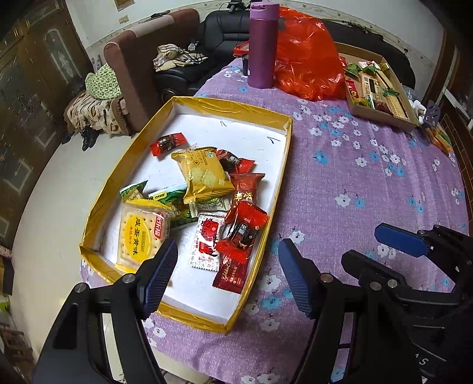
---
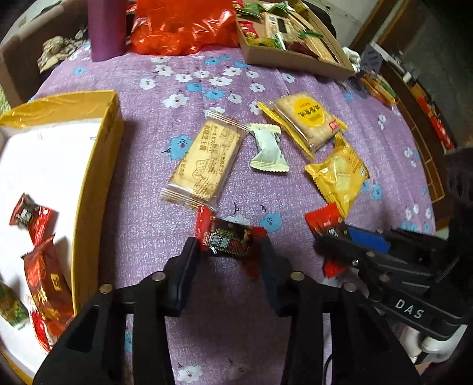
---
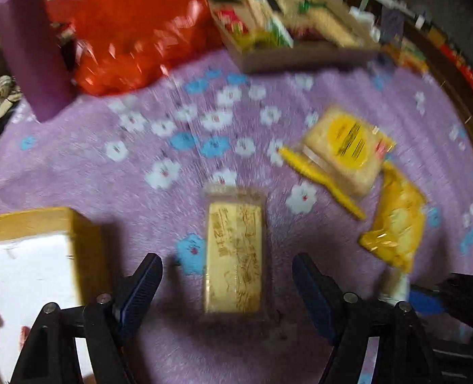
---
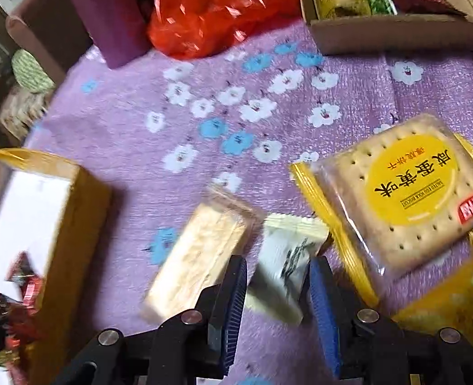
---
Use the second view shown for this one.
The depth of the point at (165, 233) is 0.13 m.
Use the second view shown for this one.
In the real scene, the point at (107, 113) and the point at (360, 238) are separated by 0.23 m, point to point.
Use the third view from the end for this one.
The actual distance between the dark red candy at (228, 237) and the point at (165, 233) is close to 0.05 m.
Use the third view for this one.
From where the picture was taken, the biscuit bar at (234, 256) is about 0.12 m away.
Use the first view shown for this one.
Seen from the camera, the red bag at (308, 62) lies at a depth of 0.29 m.
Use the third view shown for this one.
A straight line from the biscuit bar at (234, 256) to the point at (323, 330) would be 0.07 m long.
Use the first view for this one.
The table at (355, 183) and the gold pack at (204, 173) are 0.24 m apart.
